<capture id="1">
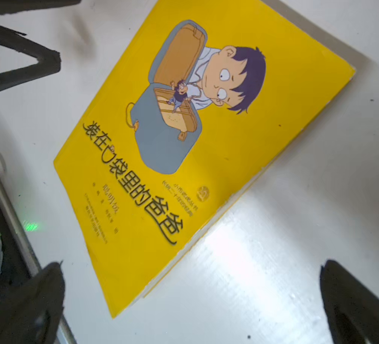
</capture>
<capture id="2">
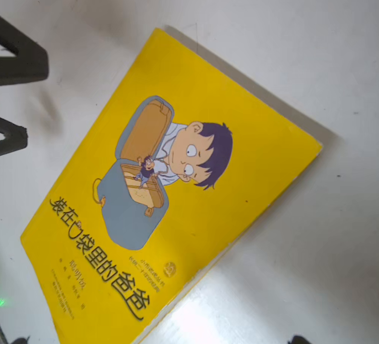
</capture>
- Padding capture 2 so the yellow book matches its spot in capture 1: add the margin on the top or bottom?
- Bottom.
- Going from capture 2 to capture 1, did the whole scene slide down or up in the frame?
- Up.
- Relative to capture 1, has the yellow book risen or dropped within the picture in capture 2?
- Dropped.
